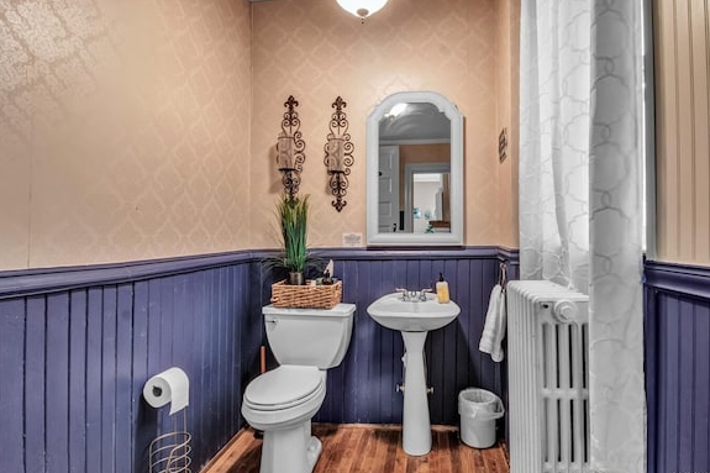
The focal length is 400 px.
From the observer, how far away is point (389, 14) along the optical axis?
8.20ft

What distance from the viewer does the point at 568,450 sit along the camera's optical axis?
1278 mm

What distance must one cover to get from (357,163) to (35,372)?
1.88 meters

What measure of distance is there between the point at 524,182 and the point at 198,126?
1619mm

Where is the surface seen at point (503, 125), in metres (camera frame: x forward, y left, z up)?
(2.23, -0.83, 0.63)

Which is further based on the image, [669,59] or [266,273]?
[266,273]

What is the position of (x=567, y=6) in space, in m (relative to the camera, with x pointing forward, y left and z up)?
(1.24, -0.67, 0.72)

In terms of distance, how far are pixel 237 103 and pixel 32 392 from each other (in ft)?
6.01

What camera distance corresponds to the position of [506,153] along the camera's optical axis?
2105 millimetres

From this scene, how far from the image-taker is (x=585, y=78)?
122 centimetres

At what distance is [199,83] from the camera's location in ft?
6.62

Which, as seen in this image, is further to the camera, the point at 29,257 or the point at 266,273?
the point at 266,273

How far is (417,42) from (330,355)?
1.96 metres

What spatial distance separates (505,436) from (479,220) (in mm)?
1216

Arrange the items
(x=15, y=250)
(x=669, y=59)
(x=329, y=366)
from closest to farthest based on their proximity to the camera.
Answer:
(x=669, y=59) < (x=15, y=250) < (x=329, y=366)

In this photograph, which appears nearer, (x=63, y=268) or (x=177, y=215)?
(x=63, y=268)

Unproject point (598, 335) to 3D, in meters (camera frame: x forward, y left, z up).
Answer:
(0.97, -0.59, -0.24)

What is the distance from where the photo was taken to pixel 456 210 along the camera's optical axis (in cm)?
244

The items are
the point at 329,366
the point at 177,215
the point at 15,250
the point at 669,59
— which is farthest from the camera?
the point at 329,366

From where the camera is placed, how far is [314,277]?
251cm

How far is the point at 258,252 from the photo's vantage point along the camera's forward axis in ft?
8.48

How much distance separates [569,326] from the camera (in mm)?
1275

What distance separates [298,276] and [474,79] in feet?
5.28
